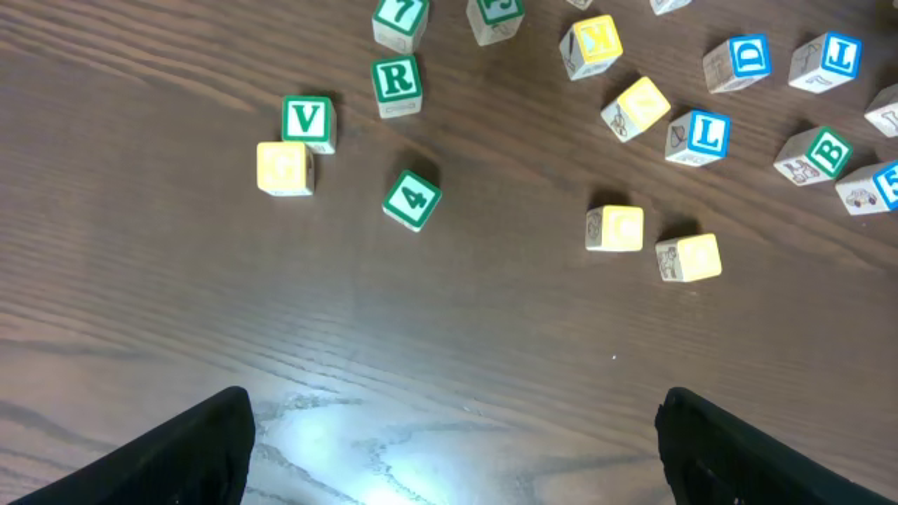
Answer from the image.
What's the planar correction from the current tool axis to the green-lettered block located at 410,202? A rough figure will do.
3 centimeters left, 3 centimeters down
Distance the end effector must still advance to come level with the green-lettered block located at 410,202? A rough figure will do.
21 centimeters
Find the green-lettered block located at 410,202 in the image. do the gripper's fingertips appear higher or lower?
lower
